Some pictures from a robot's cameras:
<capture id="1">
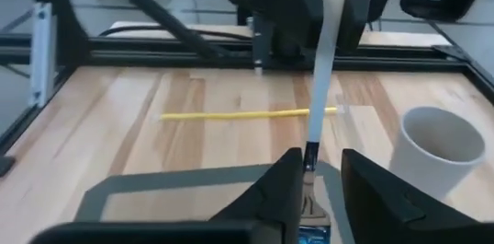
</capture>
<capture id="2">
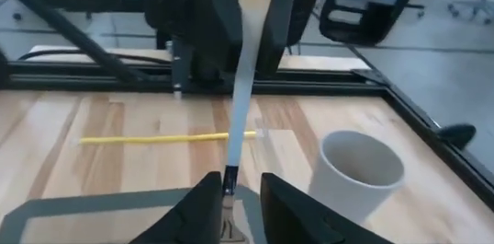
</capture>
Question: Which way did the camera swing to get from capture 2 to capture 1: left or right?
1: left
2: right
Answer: 1

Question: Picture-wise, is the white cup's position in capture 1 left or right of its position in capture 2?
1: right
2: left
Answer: 1

